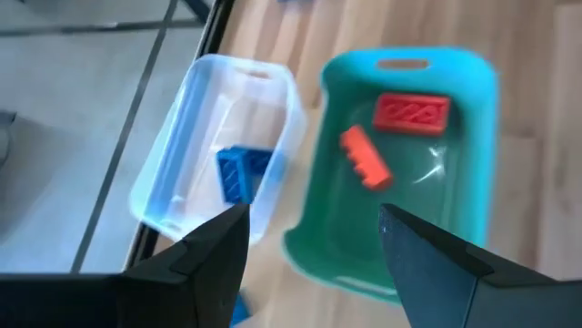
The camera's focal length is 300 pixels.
Prompt: which one's farther from the fingertips, the orange block at (370,168) or the teal bin at (441,167)?
Response: The teal bin

Prompt: Which sideways direction should the gripper take to stay clear of the orange-red block at (413,114)?
Response: Left

Prompt: In which horizontal direction in the image must the blue block at (233,159) be moved to line up with the gripper?
Response: Right

